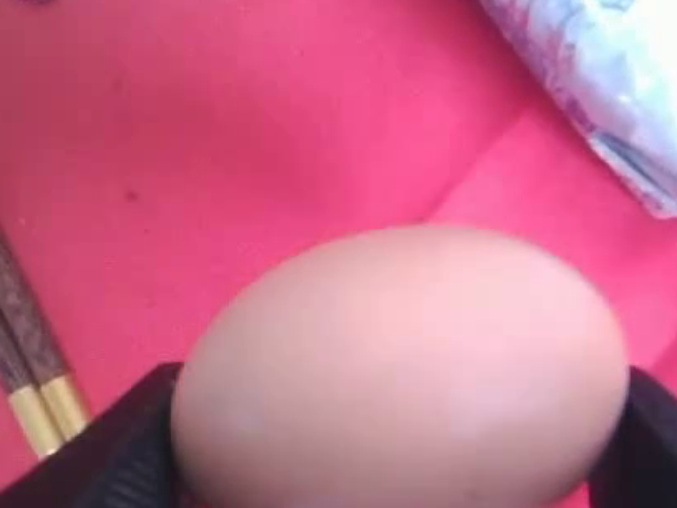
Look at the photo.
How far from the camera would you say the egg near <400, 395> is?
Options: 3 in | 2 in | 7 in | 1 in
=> 3 in
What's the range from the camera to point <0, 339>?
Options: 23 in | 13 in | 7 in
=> 7 in
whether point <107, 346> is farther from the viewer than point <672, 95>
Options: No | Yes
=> Yes
